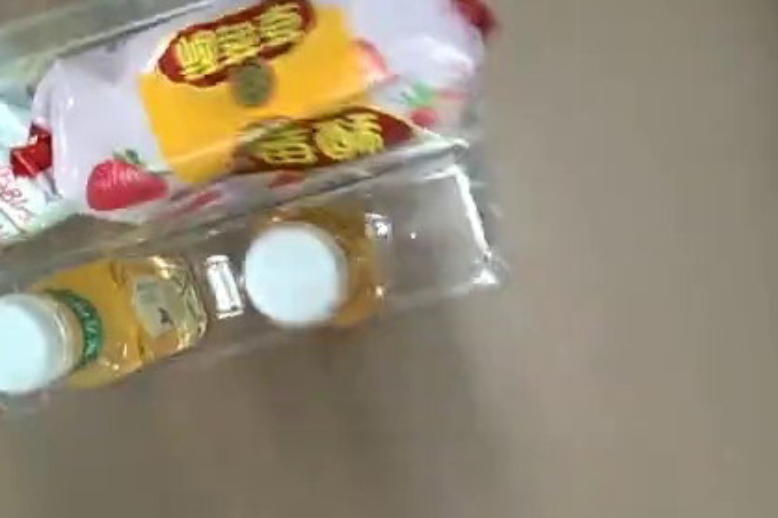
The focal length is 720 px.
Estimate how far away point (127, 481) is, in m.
0.470
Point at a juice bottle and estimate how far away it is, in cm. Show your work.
Location: (93, 323)
Edge pixels: (60, 272), (102, 383)
Size in pixels = sqrt((102 - 60)^2 + (383 - 272)^2) = 119 px
True size: about 5.7 cm
Depth = focal length * true size / size in pixels = 720 * 5.7 / 119 = 34.5 cm
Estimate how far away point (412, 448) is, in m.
0.460
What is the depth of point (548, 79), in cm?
42.3
